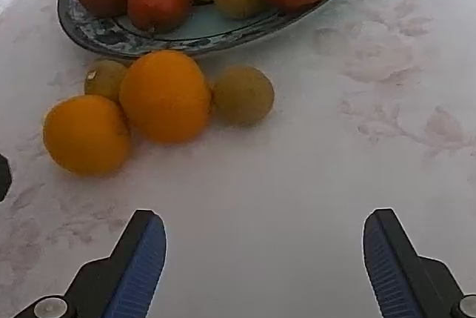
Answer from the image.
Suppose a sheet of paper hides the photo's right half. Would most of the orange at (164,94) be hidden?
no
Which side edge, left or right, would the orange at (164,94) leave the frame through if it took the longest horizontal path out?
right
